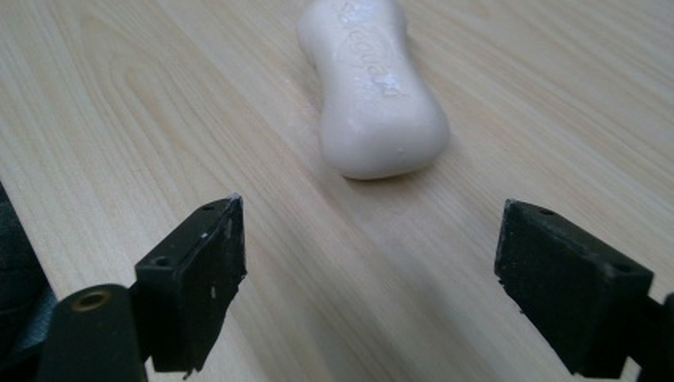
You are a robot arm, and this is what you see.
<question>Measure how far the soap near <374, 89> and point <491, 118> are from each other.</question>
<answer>6.7 cm</answer>
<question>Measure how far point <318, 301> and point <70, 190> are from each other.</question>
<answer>11.9 cm</answer>
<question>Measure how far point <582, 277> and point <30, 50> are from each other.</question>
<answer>25.9 cm</answer>
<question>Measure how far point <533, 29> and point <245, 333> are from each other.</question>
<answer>20.4 cm</answer>
